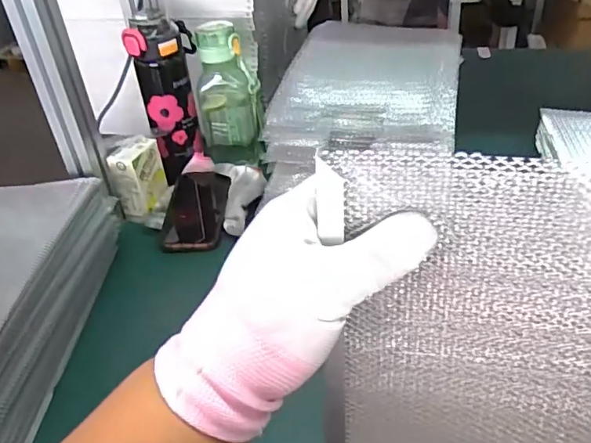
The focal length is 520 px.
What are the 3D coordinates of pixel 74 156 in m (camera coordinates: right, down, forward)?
(-0.285, -0.085, 0.675)

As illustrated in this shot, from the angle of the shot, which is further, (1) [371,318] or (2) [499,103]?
(2) [499,103]

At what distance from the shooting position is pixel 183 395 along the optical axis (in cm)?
21.9

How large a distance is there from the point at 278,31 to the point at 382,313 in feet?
2.68

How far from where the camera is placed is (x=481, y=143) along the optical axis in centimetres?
119.7

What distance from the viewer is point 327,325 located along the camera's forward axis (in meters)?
0.21

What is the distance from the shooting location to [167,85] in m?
0.74

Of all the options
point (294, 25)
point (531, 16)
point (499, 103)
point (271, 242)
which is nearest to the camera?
point (271, 242)

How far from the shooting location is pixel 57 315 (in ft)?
1.82

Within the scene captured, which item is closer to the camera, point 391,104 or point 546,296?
point 546,296

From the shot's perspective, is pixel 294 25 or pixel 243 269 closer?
pixel 243 269

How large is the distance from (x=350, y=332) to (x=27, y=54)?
1.761ft

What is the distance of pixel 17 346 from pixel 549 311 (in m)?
0.45

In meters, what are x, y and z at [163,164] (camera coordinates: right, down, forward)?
(-0.195, -0.084, 0.770)

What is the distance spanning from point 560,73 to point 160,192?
34.90 inches

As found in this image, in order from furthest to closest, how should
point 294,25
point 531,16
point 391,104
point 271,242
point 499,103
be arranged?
point 531,16, point 499,103, point 294,25, point 391,104, point 271,242

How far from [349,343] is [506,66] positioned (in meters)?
1.07

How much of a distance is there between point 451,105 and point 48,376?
0.52 metres

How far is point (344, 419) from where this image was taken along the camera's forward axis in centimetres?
29.5

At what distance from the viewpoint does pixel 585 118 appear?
80.5 cm

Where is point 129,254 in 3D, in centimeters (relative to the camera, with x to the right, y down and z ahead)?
(-23.3, 4.7, 73.4)

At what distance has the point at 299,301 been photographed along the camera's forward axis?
0.21 m

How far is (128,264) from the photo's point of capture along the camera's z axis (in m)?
0.73
